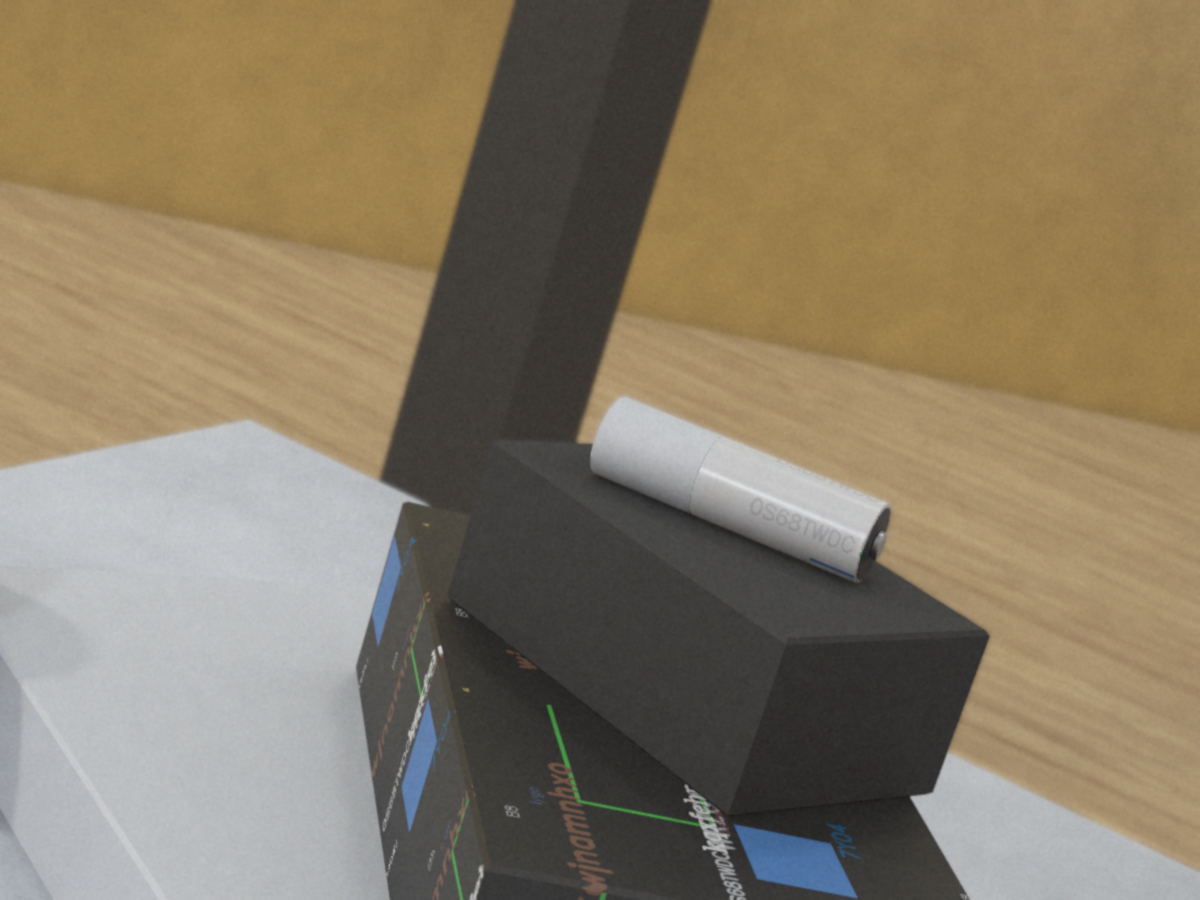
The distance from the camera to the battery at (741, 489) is 15.9 inches.
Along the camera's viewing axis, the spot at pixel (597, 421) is 122.0 inches out.
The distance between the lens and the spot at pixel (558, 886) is 13.5 inches.
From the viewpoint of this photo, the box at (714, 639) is 15.0 inches away.
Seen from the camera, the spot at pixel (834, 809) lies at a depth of 15.5 inches.
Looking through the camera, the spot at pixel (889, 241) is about 148.6 inches away.
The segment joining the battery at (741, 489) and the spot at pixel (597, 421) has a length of 106.1 inches.
